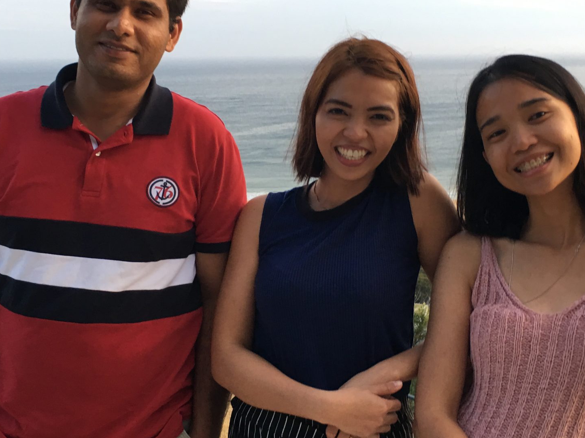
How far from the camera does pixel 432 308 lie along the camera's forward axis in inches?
64.5

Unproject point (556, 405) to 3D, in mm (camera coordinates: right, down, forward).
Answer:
(549, 388, 1453)

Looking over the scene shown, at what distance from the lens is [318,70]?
73.3 inches

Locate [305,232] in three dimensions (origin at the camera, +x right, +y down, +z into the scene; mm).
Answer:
(33, 36, 1820)

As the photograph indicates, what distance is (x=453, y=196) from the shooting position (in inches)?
79.5

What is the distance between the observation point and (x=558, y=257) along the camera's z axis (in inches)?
63.0

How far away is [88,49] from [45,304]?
67 cm

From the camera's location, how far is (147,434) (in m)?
1.81

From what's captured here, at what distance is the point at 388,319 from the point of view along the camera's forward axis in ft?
5.62

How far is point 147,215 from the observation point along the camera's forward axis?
179 cm

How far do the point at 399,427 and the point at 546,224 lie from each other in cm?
62

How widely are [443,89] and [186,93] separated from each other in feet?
70.0

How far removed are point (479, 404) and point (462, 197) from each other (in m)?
0.53

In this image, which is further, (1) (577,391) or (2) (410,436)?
(2) (410,436)

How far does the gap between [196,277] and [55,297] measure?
38cm

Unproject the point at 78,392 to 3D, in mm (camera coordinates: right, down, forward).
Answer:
(-552, 447, 1767)

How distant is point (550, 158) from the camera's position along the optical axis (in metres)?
1.59

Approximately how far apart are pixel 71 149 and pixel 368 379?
3.16 feet

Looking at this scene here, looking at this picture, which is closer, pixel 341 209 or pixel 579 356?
pixel 579 356

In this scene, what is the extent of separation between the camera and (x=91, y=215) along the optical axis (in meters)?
1.77

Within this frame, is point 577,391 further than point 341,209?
No
